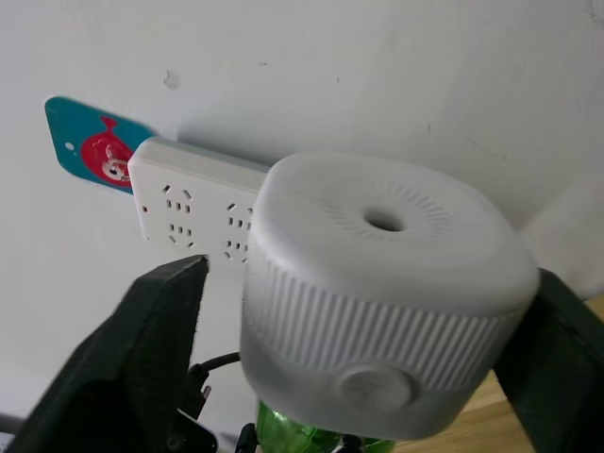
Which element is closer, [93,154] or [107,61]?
[107,61]

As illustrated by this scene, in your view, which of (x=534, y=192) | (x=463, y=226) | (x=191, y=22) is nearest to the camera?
(x=463, y=226)

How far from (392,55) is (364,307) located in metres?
0.160

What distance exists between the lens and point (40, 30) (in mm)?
197

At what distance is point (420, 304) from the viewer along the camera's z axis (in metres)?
0.063

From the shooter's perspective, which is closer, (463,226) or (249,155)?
(463,226)

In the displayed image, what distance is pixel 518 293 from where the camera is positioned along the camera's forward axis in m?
0.067

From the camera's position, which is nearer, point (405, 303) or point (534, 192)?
point (405, 303)

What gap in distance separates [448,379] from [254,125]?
187 millimetres

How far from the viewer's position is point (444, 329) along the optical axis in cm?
6.6

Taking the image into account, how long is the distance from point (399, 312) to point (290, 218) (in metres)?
0.026

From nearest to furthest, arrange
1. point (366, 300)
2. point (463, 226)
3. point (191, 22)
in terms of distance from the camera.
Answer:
1. point (366, 300)
2. point (463, 226)
3. point (191, 22)

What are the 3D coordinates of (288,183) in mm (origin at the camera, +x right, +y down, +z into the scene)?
(-3, -10, 87)

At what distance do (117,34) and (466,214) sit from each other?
0.655ft

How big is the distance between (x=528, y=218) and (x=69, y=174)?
13.24 inches

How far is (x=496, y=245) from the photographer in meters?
0.077

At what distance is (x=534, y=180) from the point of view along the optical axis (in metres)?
0.229

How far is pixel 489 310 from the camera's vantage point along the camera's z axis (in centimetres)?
6.5

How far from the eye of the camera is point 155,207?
0.239 metres

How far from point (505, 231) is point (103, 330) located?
8.6 centimetres

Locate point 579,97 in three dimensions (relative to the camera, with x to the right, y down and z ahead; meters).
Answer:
(0.143, -0.066, 0.186)

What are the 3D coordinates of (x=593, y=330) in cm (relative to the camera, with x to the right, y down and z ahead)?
(5.0, 1.8, 6.2)

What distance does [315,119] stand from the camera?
21.6 centimetres
